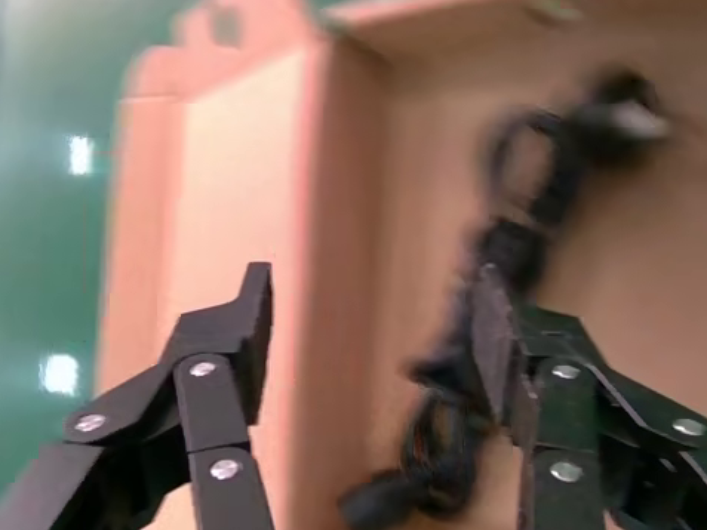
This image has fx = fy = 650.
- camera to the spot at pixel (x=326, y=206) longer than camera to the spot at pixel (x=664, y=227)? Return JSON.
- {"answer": true}
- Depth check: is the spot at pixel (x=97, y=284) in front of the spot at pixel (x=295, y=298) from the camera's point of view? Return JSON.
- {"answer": false}
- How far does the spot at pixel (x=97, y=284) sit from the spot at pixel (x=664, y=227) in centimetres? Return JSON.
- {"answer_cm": 36.1}
